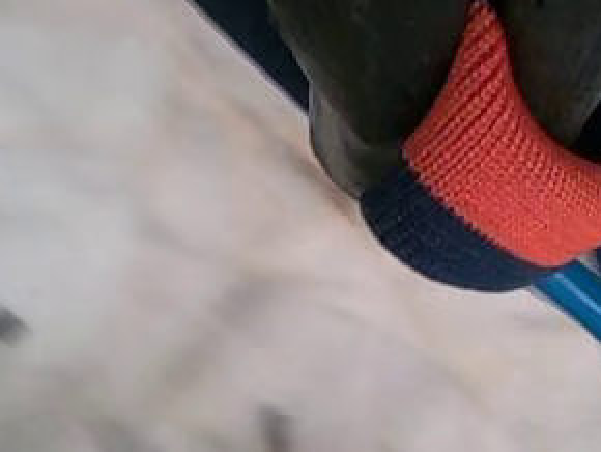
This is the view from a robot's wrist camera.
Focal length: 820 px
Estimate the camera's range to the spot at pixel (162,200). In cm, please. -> Around 94.3 cm.
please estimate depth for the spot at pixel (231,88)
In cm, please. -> Around 87.8 cm.
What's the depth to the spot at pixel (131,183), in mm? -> 931 mm or so.
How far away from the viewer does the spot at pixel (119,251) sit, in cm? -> Close to 97.5 cm.
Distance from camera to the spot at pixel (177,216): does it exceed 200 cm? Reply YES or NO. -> NO
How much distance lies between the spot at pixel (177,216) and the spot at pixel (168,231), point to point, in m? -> approx 0.022 m
